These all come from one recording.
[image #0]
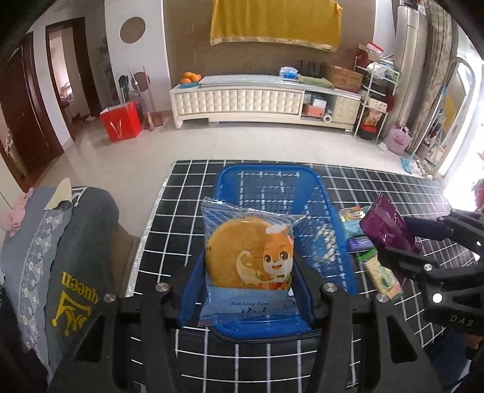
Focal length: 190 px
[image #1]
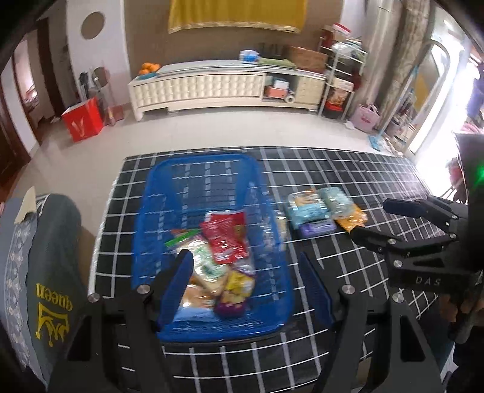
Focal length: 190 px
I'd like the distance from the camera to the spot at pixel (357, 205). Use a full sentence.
Measured from the camera, the spot at pixel (357, 205) is 406mm away.
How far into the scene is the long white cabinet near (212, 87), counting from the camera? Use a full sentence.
The depth at the long white cabinet near (212, 87) is 1254mm.
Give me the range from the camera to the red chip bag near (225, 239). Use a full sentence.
The depth at the red chip bag near (225, 239) is 311mm.
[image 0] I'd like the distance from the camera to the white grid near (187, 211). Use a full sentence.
In camera coordinates, the white grid near (187, 211) has a depth of 394mm.
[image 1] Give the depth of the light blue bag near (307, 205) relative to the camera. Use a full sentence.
The distance between the lens and the light blue bag near (307, 205) is 346mm.
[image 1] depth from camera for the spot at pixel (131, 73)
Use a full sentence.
The spot at pixel (131, 73) sits 1197mm from the camera.
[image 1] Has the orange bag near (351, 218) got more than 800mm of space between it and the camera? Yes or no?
No
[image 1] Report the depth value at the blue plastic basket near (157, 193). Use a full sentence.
The image puts the blue plastic basket near (157, 193) at a depth of 265mm.
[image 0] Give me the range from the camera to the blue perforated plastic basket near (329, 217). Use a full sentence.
The distance from the camera to the blue perforated plastic basket near (329, 217) is 241mm.
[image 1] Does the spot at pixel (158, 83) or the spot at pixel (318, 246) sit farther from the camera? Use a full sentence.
Out of the spot at pixel (158, 83) and the spot at pixel (318, 246), the one further from the camera is the spot at pixel (158, 83).
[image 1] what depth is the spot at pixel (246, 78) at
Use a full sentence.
The depth at the spot at pixel (246, 78) is 1226mm.
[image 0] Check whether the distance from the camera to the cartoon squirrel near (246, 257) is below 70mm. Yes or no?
No
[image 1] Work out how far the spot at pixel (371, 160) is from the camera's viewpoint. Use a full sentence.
The spot at pixel (371, 160) sits 529mm from the camera.
